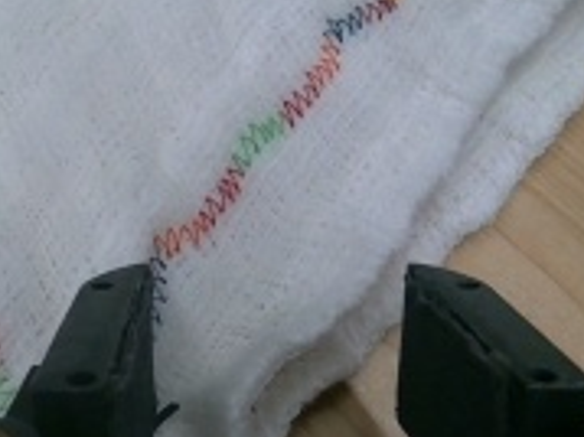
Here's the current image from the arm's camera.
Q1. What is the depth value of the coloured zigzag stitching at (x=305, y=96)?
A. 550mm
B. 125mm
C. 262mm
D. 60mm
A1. B.

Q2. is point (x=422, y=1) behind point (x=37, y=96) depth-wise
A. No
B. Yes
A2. B.

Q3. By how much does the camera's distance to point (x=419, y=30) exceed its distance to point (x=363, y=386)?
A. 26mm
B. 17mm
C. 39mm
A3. C.

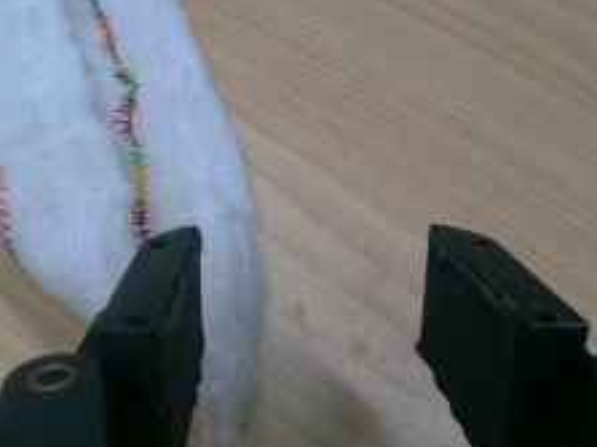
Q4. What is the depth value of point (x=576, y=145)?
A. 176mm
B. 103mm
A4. A.

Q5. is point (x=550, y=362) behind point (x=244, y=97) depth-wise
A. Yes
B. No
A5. B.

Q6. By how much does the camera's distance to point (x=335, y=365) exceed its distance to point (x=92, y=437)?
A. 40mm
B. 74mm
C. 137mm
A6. B.

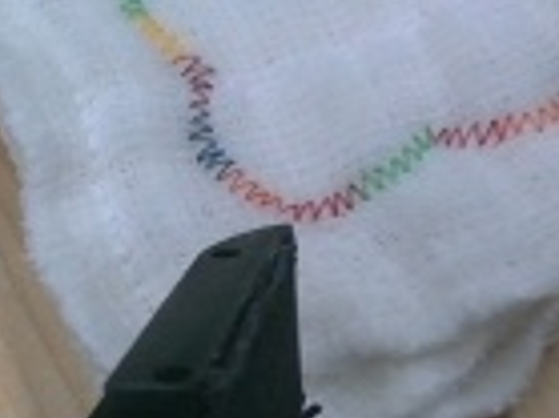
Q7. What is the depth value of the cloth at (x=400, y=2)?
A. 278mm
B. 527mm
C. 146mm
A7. C.

